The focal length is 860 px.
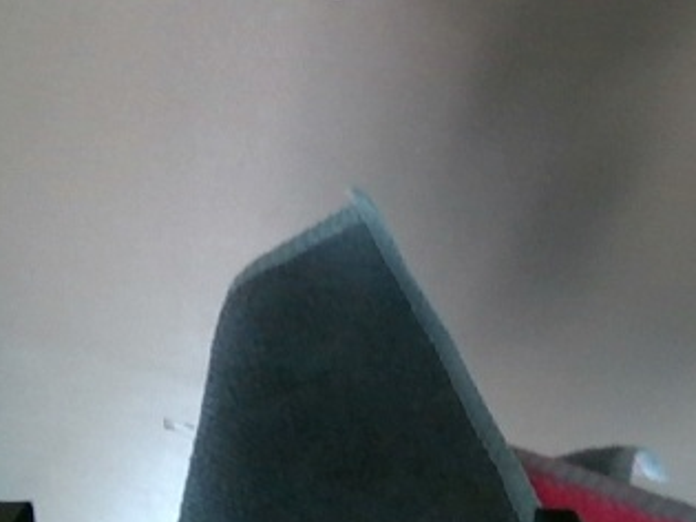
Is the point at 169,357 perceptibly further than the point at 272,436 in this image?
Yes

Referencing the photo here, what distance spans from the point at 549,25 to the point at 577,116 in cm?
5.4

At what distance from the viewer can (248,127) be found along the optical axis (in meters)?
0.440

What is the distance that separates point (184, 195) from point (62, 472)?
52.4 centimetres

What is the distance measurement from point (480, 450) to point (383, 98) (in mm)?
227

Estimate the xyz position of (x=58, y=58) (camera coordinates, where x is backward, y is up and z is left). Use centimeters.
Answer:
(-42.4, 10.2, 14.5)

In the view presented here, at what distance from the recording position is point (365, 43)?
0.383m

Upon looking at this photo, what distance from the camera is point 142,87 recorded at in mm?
430

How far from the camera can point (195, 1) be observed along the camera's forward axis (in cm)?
38.1

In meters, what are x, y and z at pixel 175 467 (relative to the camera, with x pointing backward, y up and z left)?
(-0.835, -0.198, 0.166)

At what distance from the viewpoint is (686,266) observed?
46.9 cm

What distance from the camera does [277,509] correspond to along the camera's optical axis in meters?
0.223

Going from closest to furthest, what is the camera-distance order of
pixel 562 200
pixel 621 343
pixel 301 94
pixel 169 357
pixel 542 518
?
pixel 542 518, pixel 301 94, pixel 562 200, pixel 621 343, pixel 169 357

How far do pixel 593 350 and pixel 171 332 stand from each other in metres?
0.295

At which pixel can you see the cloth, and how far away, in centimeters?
(345,498), 22.3 centimeters

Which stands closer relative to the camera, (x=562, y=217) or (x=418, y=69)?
(x=418, y=69)

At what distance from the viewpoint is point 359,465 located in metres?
0.227

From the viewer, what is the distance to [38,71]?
0.433 m
